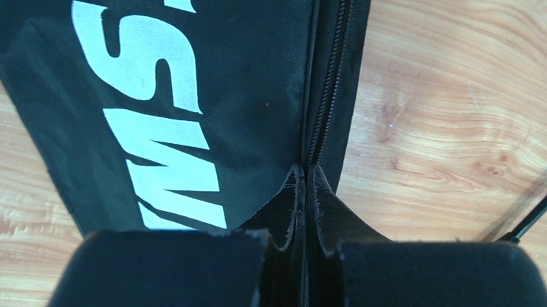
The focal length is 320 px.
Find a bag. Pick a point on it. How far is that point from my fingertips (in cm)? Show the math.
Where the fingertips would meet: pixel (306, 170), depth ≈ 14.9 cm
Bag: pixel (176, 57), depth ≈ 15.8 cm
Forward = object depth - fingertip depth = 15.8 - 14.9 = 0.9 cm
Right of the fingertips ≈ -6.5 cm
Down from the fingertips ≈ -5.5 cm
Total distance = √(forward² + right² + down²) = √(0.9² + (-6.5)² + (-5.5)²) = 8.6 cm
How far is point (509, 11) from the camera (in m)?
0.18
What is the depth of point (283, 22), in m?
0.16
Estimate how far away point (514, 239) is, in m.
0.23
